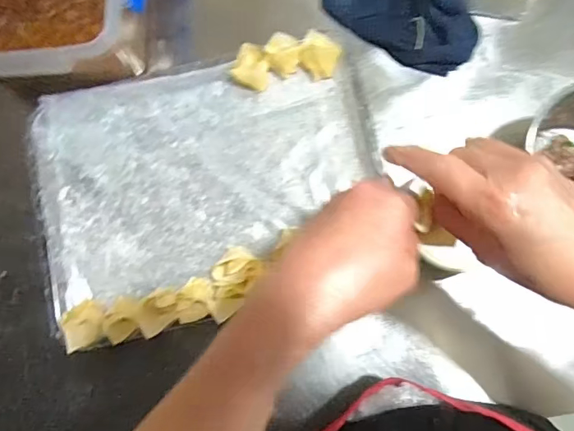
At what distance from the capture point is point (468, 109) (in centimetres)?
52.2

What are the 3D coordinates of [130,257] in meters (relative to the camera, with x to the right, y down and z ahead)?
(-0.174, 0.047, 0.535)

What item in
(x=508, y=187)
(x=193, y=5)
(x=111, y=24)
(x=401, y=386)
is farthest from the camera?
(x=193, y=5)

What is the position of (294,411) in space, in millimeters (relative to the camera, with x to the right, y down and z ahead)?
(8, 209, 500)

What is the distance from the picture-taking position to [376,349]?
490 mm

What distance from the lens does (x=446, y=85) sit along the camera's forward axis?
20.41 inches

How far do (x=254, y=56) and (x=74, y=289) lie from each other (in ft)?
1.069

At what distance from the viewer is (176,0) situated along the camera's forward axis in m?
0.606

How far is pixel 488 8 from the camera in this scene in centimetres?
51.0

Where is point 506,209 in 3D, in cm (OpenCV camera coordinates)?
(11.4, -0.3, 23.8)

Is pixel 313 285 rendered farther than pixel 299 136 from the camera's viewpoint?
No

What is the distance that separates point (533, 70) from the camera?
0.511 meters

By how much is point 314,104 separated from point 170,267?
0.245 metres

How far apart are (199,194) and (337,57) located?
218 mm

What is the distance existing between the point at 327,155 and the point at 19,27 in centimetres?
34.4

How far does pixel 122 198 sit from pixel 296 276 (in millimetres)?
357

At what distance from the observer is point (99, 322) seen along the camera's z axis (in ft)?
1.679

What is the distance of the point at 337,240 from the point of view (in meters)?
0.260

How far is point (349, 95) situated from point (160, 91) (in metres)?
0.218

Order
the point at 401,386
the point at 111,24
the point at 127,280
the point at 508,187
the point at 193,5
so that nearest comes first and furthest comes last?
1. the point at 508,187
2. the point at 401,386
3. the point at 111,24
4. the point at 127,280
5. the point at 193,5

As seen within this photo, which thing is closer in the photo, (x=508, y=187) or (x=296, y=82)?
(x=508, y=187)

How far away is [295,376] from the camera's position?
506mm
